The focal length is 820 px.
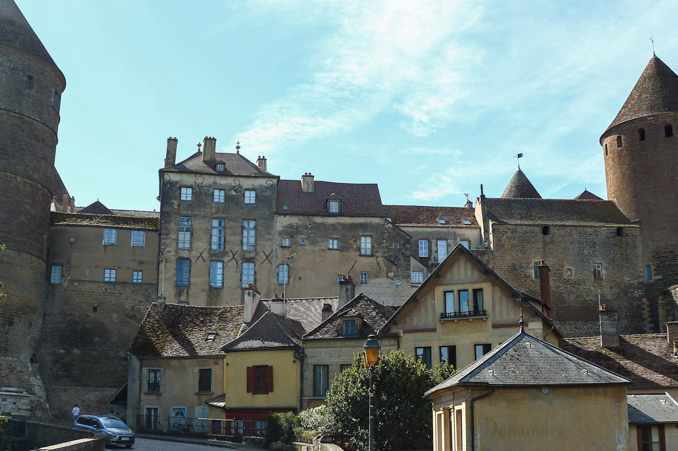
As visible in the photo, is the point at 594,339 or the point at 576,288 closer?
the point at 594,339

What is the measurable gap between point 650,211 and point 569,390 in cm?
3868

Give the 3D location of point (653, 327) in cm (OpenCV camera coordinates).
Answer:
(2007, 652, 5183)

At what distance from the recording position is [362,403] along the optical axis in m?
23.2

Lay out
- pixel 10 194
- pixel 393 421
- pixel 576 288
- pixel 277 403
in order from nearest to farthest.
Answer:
1. pixel 393 421
2. pixel 277 403
3. pixel 10 194
4. pixel 576 288

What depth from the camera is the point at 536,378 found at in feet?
63.5

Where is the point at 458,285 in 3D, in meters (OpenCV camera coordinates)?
(4.54, 2.28, 30.92)

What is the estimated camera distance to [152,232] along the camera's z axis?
5206 cm

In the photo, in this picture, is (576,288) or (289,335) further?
(576,288)

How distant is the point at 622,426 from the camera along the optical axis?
63.3 feet

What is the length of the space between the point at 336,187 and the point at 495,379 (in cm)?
3946

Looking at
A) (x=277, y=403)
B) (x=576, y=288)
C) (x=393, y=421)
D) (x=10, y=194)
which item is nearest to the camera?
(x=393, y=421)

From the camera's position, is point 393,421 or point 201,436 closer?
point 393,421

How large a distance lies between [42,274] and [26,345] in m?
4.32

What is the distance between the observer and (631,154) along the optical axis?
55.6 m

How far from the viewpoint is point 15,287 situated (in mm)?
44656

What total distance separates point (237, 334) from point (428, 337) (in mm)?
12529

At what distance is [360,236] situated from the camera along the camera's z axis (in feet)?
178

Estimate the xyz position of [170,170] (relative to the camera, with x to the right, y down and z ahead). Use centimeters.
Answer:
(-1093, -355, 5319)

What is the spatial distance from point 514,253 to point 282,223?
50.4 ft

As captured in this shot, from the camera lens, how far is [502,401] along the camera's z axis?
749 inches

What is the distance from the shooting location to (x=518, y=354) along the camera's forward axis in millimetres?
20160

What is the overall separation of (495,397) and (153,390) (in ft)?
80.0
